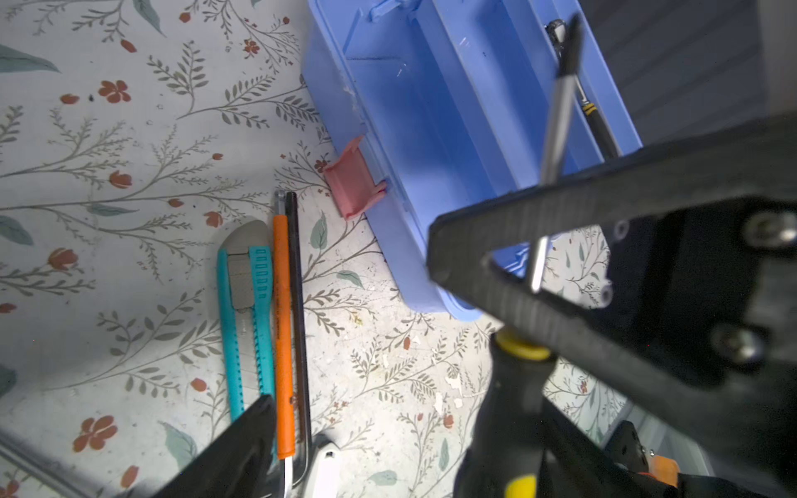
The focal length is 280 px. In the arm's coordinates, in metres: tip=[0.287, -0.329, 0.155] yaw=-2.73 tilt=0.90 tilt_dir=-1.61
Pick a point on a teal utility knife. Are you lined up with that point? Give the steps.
Teal utility knife: pixel (245, 270)
Spot straight below the gripper: (308, 377)
Gap right in the picture ≈ -0.051 m
Gap up in the picture ≈ 0.066 m
Picture right, in the arm's axes = (cos(yaw), sin(yaw)) = (cos(-2.73), sin(-2.73)) = (-0.916, -0.400)
Picture up, in the arm's axes = (-sin(yaw), cos(yaw)) = (0.400, -0.916)
Move = gap right × picture right + gap up × picture up = -0.051 × (-0.916, -0.400) + 0.066 × (0.400, -0.916) = (0.073, -0.040) m
New position = tip + move = (0.287, -0.329) + (0.073, -0.040) = (0.360, -0.369) m
Length of the move = √(0.073² + (-0.040)²) = 0.083 m
Lined up (within 0.02 m)? 0.083 ≥ 0.02, so no
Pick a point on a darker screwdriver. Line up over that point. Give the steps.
Darker screwdriver: pixel (593, 116)
Spot straight below the gripper: (308, 377)
Gap right in the picture ≈ 0.233 m
Gap up in the picture ≈ 0.224 m
Picture right, in the arm's axes = (cos(yaw), sin(yaw)) = (cos(-2.73), sin(-2.73)) = (-0.916, -0.400)
Picture up, in the arm's axes = (-sin(yaw), cos(yaw)) = (0.400, -0.916)
Move = gap right × picture right + gap up × picture up = 0.233 × (-0.916, -0.400) + 0.224 × (0.400, -0.916) = (-0.124, -0.298) m
New position = tip + move = (0.287, -0.329) + (-0.124, -0.298) = (0.163, -0.627) m
Length of the move = √((-0.124)² + (-0.298)²) = 0.323 m
Lined up before the move (within 0.02 m)? 0.323 ≥ 0.02, so no
